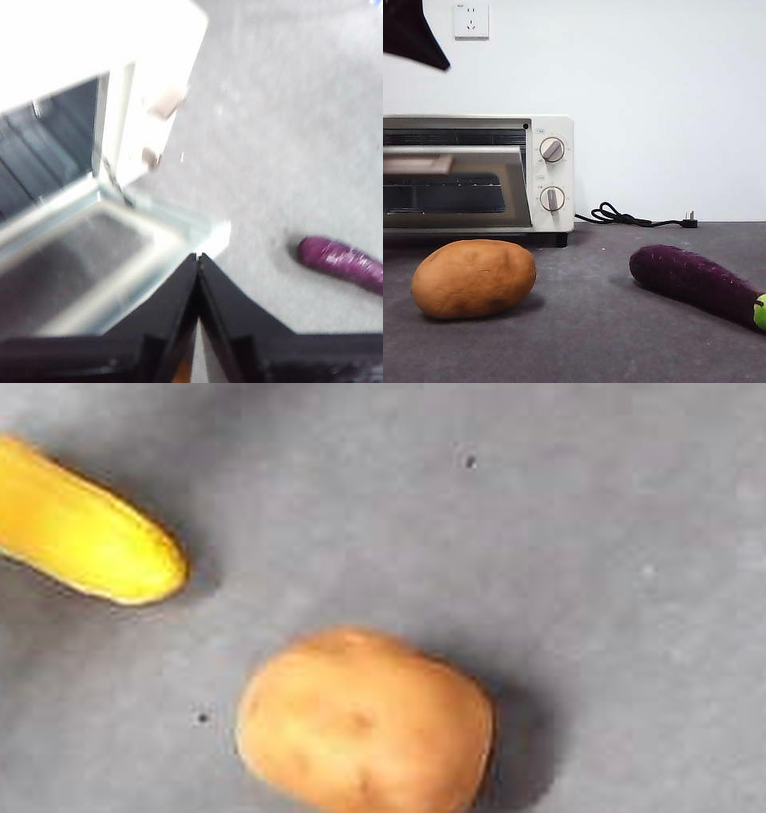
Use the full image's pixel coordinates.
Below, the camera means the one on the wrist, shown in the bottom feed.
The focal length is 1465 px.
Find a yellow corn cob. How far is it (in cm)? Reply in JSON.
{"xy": [60, 515], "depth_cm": 57.7}
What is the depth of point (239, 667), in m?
0.55
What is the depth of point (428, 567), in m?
0.54
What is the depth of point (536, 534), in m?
0.53
